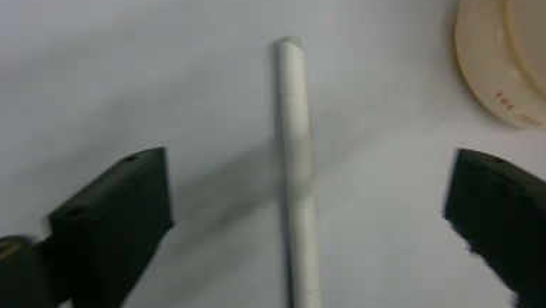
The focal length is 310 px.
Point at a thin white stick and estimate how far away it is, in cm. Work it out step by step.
Position in the image: (296, 179)
Edge pixels: (285, 181), (313, 180)
Size in pixels = sqrt((313 - 285)^2 + (181 - 180)^2) = 28 px
Actual size: about 1.3 cm
Depth = focal length * actual size / size in pixels = 310 * 1.3 / 28 = 14.4 cm
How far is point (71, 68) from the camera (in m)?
0.138
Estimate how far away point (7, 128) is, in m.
0.132
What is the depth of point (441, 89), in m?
0.180
